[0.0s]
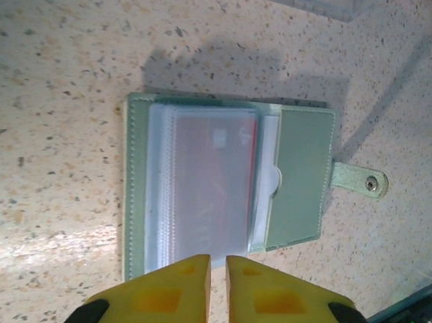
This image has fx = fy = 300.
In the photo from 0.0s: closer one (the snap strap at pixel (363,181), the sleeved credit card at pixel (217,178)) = The sleeved credit card
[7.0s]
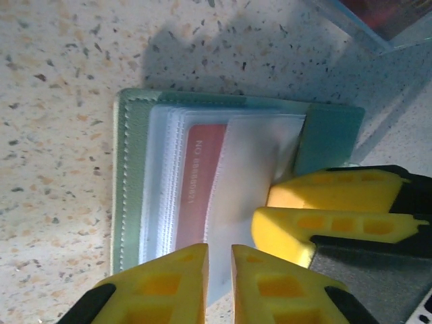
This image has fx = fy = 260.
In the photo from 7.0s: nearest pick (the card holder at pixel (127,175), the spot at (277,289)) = The spot at (277,289)
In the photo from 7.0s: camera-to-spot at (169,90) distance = 0.10 m
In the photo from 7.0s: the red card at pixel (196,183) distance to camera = 0.11 m
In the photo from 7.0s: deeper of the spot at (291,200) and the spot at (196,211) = The spot at (291,200)
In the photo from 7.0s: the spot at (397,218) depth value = 0.10 m
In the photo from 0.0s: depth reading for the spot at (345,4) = 0.21 m
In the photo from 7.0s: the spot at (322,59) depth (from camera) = 0.14 m
